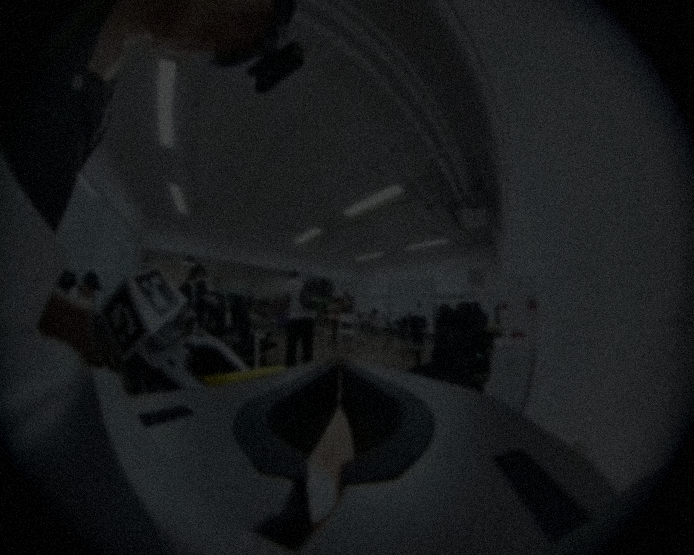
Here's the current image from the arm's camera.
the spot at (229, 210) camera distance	3.11 m
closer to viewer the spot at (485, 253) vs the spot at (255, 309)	The spot at (485, 253)
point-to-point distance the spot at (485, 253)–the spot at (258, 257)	5.17 m
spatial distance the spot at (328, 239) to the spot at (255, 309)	2.68 m
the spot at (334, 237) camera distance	4.16 m
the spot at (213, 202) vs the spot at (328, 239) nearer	The spot at (213, 202)
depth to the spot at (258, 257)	3.72 m
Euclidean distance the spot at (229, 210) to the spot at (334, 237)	2.62 m
